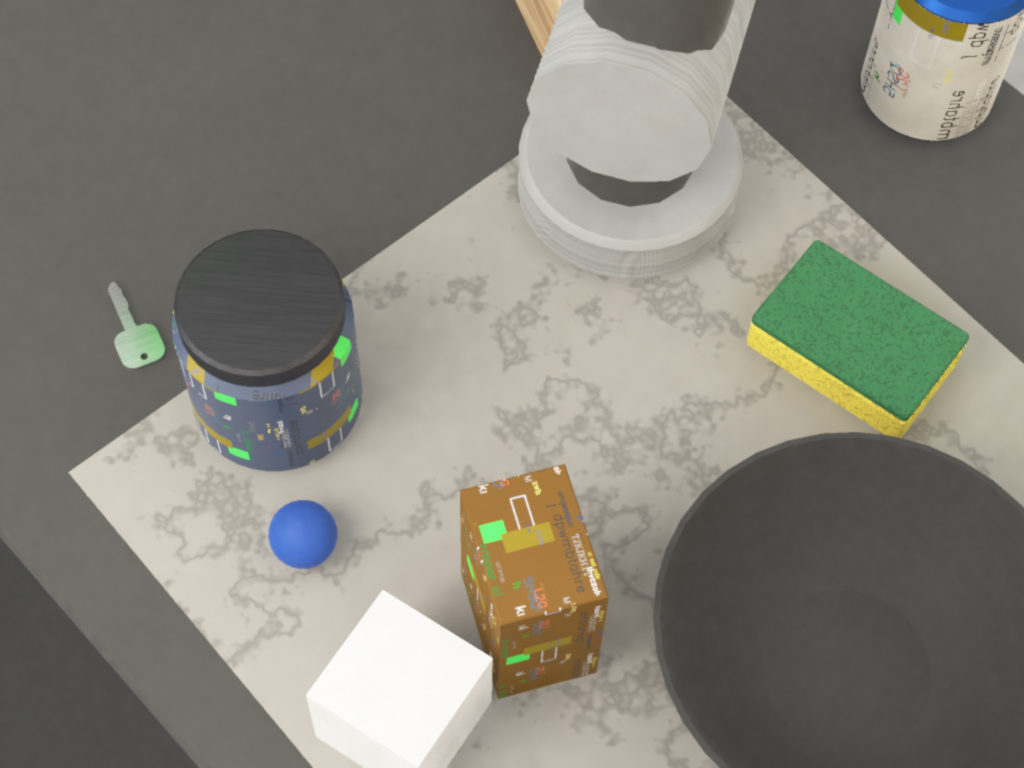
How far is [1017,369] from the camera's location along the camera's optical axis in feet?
3.252

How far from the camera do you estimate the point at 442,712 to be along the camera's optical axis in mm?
839

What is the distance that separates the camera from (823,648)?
2.999 ft

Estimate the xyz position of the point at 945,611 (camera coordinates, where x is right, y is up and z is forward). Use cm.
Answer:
(20.7, -10.9, 91.8)

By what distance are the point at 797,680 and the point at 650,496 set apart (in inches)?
4.60

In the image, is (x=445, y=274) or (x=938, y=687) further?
(x=445, y=274)

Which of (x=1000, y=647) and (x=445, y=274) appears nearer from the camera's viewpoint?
(x=1000, y=647)

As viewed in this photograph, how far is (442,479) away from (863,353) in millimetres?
219

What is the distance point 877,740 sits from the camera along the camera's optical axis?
89.3 cm

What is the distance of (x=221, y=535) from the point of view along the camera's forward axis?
3.086 feet

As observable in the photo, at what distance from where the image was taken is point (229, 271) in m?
0.893

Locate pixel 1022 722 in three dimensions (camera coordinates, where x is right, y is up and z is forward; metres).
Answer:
(0.230, -0.152, 0.866)

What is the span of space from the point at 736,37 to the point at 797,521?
233mm

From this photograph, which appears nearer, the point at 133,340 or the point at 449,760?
the point at 449,760

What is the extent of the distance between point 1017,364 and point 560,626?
30.7 centimetres

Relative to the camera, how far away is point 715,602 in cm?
90.7

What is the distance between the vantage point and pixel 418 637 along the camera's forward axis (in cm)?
85.5
